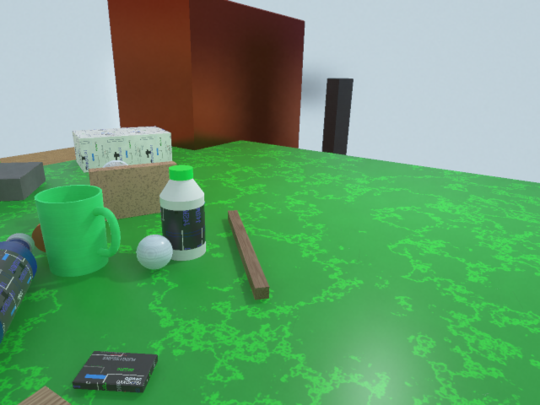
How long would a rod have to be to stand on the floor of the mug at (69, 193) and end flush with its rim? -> 8.5 cm.
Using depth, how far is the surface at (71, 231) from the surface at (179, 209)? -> 12.2 cm.
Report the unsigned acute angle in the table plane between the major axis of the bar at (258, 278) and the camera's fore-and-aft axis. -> 14 deg.
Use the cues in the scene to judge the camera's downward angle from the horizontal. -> 19 deg.
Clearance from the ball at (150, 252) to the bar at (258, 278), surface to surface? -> 8.7 cm.
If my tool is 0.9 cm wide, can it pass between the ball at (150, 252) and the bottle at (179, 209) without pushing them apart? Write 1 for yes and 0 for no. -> 0
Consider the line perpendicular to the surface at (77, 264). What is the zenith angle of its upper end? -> 89 deg.
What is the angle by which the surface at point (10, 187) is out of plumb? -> 0 deg.
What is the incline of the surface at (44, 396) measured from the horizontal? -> 0 deg.
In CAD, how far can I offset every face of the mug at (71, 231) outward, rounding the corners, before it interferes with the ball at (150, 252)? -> 2.0 cm.
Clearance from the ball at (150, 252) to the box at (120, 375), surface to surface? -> 13.8 cm.
